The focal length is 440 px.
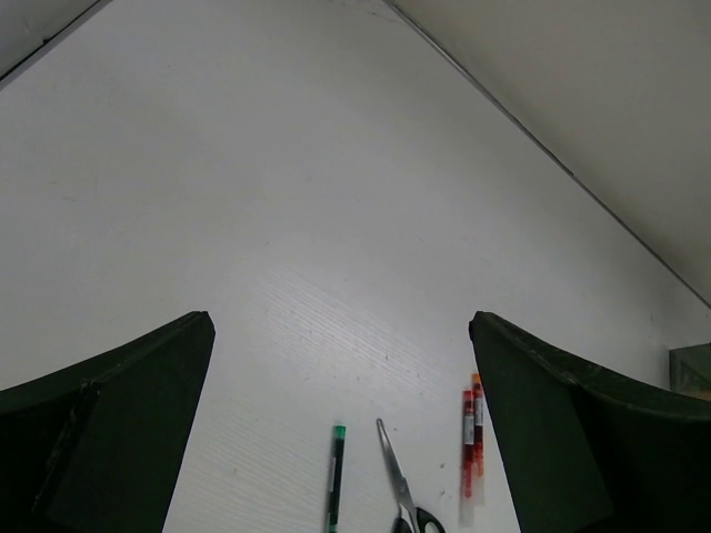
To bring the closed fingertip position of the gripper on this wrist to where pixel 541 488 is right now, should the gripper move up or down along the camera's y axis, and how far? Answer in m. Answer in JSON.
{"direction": "down", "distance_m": 0.033}

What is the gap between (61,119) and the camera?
0.366m

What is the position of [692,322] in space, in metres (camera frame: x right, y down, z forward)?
(0.587, 0.087, 0.754)

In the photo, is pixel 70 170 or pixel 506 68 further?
pixel 506 68

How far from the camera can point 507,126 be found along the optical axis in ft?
2.114

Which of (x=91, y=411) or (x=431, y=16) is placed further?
(x=431, y=16)

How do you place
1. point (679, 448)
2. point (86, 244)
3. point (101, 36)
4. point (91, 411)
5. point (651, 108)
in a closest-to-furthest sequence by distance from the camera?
point (679, 448)
point (91, 411)
point (86, 244)
point (101, 36)
point (651, 108)

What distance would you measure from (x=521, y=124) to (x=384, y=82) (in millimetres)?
255

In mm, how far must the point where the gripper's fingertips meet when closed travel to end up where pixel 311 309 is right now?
285

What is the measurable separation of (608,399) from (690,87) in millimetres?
654

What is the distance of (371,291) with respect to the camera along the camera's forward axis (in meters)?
0.468

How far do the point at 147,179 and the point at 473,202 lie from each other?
38.8cm

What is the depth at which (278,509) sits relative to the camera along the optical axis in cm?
37.5

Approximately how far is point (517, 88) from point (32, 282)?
65.0 cm

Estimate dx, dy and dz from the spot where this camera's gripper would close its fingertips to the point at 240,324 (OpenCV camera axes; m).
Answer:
(-0.102, 0.031, 0.246)

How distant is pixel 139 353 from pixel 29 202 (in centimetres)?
32.7

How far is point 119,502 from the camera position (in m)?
0.092

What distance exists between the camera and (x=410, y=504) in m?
0.428

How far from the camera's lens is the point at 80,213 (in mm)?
356

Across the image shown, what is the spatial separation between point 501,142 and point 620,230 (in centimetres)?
27.1

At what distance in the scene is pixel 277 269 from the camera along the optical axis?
0.425 metres

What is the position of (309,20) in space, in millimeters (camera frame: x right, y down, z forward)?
(-59, -302, 516)

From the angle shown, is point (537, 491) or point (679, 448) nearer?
point (679, 448)

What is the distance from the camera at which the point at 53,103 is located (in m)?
0.366

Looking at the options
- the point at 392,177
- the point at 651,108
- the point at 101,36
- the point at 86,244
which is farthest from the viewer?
the point at 651,108

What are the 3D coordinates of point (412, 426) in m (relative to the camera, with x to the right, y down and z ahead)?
(0.057, 0.161, 0.454)

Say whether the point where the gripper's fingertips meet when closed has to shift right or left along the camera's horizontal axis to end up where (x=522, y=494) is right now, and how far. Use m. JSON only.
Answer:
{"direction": "right", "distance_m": 0.047}
